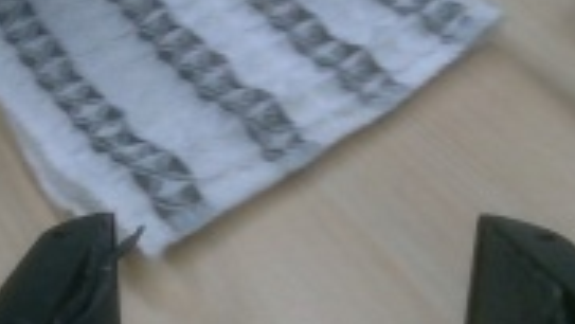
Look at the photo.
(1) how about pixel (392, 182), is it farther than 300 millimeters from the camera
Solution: no
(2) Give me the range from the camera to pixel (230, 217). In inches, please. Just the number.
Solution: 6.8
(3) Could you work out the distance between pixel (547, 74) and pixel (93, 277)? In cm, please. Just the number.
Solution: 16.9
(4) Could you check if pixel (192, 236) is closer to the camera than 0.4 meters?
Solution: yes
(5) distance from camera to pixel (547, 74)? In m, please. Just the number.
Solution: 0.214
